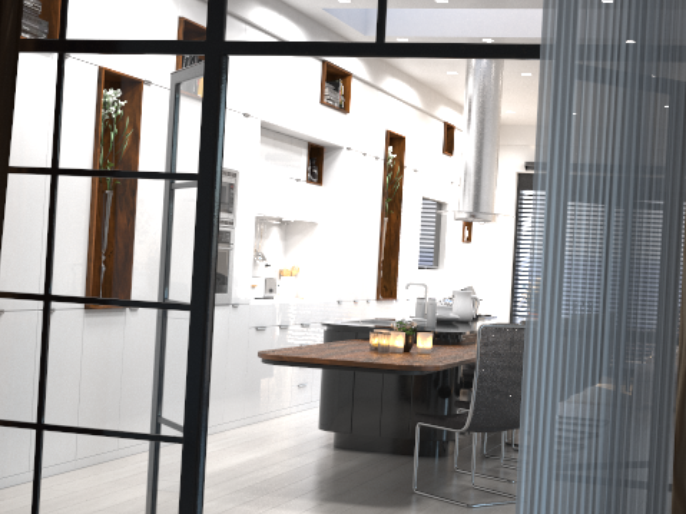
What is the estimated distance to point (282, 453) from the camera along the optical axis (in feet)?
28.4

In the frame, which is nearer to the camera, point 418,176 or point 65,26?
point 65,26

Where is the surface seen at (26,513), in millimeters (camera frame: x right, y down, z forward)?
(-1280, 1042, 5271)

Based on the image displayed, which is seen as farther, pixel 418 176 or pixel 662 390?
pixel 418 176

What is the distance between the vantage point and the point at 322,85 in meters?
11.2

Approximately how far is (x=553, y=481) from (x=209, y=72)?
2077 mm

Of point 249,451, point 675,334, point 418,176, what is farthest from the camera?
point 418,176

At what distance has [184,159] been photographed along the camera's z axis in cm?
508

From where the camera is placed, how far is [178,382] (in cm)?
506

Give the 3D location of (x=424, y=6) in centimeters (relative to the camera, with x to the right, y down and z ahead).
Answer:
(31, -94, 477)

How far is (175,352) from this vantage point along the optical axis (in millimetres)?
5073

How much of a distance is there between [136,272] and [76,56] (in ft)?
3.01

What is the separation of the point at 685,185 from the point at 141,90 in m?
2.21

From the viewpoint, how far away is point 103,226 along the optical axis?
17.0 ft

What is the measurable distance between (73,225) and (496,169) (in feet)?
22.3

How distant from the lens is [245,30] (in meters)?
5.01

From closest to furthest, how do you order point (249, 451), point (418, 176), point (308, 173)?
point (249, 451)
point (308, 173)
point (418, 176)

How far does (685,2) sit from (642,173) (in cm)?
60

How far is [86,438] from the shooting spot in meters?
5.19

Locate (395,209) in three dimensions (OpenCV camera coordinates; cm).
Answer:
(57, -51, 1361)

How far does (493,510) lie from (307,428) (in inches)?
128

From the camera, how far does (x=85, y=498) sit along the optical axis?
17.0 feet

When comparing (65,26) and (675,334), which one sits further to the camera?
(65,26)
